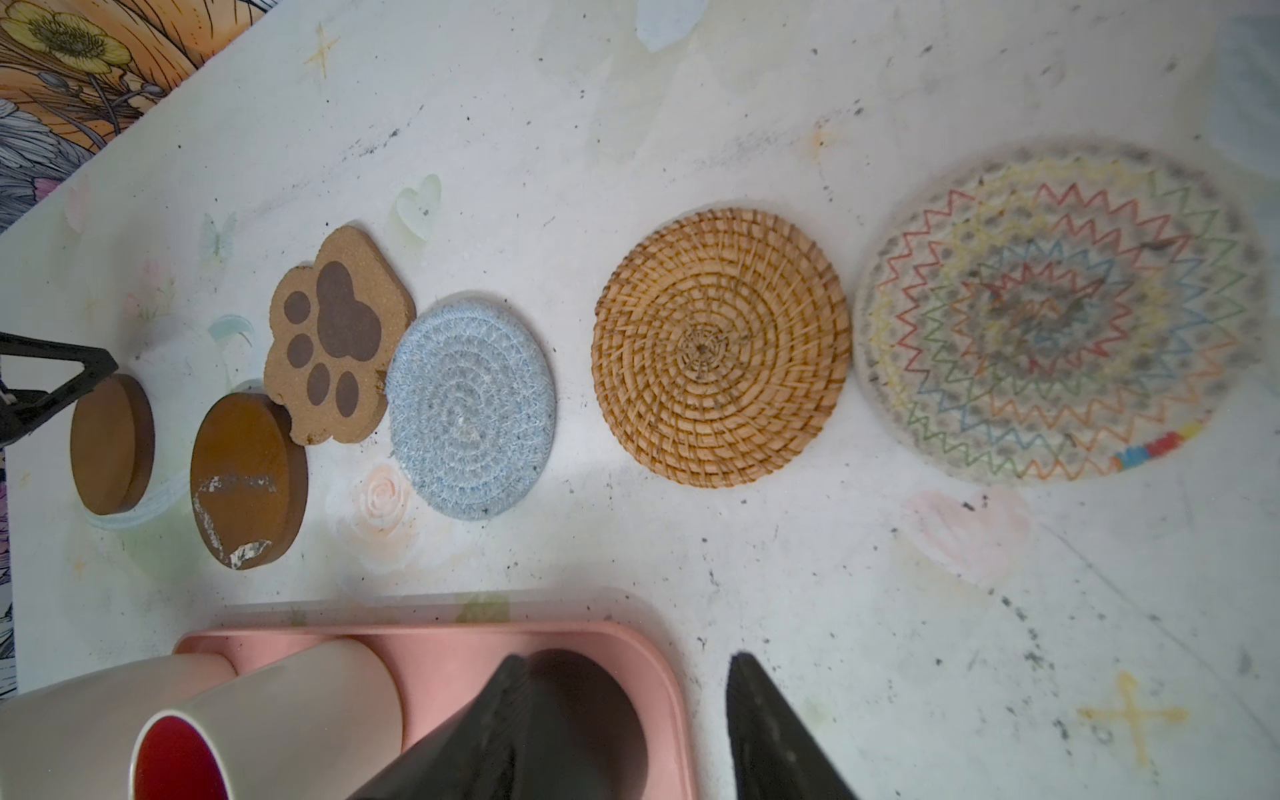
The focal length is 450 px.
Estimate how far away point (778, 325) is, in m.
0.175
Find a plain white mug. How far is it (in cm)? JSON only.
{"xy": [300, 729], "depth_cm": 20.1}
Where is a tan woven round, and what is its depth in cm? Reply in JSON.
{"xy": [722, 345], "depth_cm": 18.4}
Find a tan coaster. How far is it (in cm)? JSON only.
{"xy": [344, 312], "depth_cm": 26.7}
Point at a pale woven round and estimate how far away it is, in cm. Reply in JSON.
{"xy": [469, 379], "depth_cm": 23.1}
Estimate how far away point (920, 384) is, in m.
0.158
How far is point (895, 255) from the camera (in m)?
0.160
